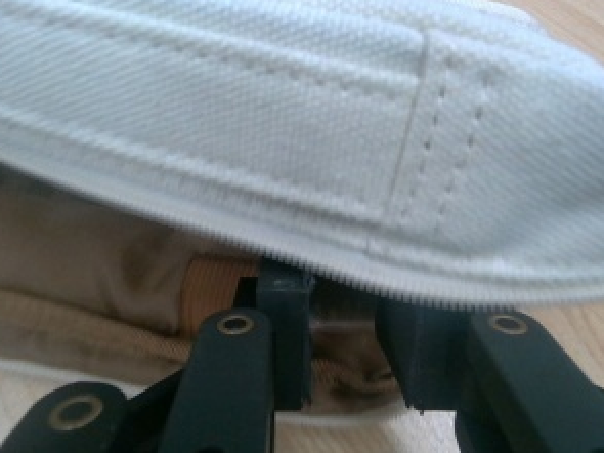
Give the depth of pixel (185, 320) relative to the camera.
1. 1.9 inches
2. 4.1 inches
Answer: 2
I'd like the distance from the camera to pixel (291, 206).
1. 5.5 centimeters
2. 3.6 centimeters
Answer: 1
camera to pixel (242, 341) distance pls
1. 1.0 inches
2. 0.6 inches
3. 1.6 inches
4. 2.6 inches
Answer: 4
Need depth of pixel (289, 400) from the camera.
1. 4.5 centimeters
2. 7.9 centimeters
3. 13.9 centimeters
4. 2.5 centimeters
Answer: 2
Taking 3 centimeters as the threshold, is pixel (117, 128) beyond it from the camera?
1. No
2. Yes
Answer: 2
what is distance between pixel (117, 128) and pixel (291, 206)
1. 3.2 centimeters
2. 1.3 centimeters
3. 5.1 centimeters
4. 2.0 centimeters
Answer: 1
